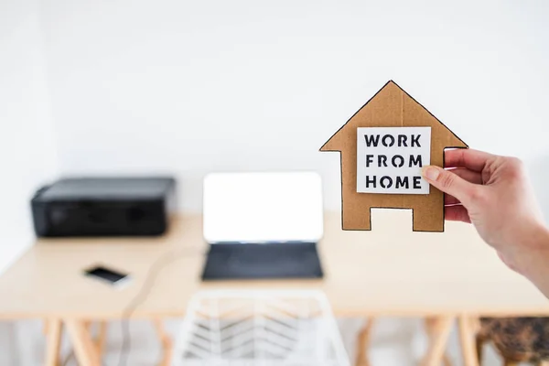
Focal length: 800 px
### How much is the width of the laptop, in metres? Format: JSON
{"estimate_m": 0.31}

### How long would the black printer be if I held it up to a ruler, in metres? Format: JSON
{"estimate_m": 0.38}

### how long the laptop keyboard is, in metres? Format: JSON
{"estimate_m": 0.28}

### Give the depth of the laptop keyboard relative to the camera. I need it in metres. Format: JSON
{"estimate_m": 1.98}

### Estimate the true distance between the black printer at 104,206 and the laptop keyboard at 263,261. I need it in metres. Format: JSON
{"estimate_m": 0.46}

